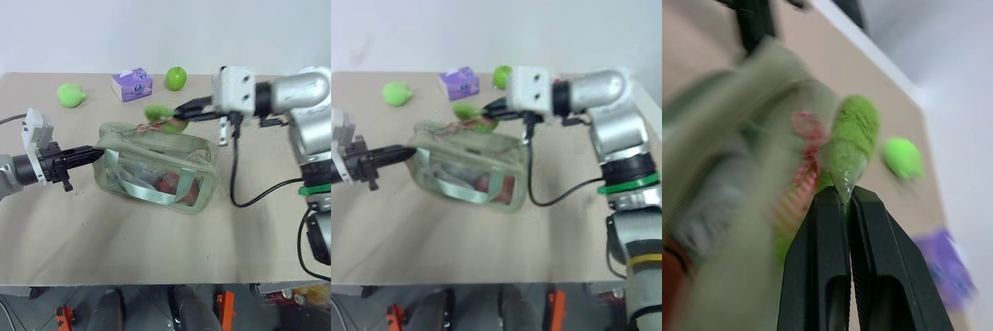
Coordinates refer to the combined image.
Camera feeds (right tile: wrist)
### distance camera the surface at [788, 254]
Roughly 2.7 in.

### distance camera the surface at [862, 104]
Roughly 4.7 in.

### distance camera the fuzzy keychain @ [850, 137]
Roughly 4.1 in.

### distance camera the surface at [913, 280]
Roughly 2.4 in.

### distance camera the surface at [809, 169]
Roughly 4.8 in.

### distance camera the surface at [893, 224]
Roughly 3.0 in.

